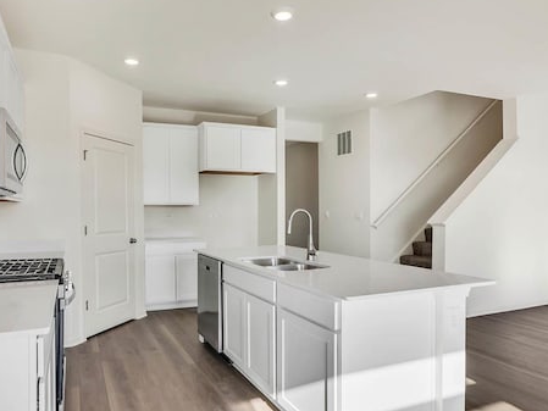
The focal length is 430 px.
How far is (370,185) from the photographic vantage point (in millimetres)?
5895

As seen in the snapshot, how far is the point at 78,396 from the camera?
2.77 m

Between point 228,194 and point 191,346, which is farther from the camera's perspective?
point 228,194

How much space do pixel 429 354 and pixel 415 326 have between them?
171 millimetres

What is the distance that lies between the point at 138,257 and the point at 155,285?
0.52 meters

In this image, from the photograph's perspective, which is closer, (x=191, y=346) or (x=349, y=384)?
(x=349, y=384)

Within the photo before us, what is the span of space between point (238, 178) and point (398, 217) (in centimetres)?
232

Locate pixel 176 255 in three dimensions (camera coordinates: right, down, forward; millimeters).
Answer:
(-1199, 612, 5190)

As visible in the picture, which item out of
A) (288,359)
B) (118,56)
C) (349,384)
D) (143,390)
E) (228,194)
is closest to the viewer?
(349,384)

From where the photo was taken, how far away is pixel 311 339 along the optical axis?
2.24 m

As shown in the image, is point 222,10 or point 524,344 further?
point 524,344

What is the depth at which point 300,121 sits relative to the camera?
259 inches

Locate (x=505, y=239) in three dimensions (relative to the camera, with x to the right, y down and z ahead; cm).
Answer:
(275, 41, 536)

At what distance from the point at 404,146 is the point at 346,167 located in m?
0.85

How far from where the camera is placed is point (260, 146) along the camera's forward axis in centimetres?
557

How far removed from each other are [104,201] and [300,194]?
457cm

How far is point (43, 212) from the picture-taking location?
3.62 m

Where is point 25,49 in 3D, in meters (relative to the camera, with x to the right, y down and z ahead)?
(-2.11, -1.32, 3.48)

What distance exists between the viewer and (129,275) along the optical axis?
4575 millimetres

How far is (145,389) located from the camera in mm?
2928

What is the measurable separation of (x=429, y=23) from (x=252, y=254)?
85.4 inches

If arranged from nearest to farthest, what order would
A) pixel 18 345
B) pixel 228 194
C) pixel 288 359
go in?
pixel 18 345
pixel 288 359
pixel 228 194

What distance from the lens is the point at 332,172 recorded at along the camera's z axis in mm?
6630
